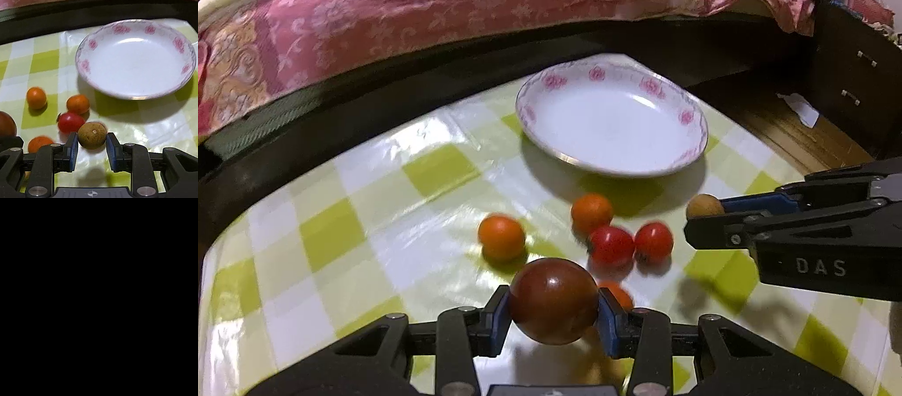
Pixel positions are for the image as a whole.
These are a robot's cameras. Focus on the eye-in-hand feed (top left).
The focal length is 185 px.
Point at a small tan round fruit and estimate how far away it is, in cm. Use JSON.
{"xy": [92, 135], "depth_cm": 13.6}
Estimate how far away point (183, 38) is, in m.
0.275
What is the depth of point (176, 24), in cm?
34.7
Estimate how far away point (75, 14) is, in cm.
36.8
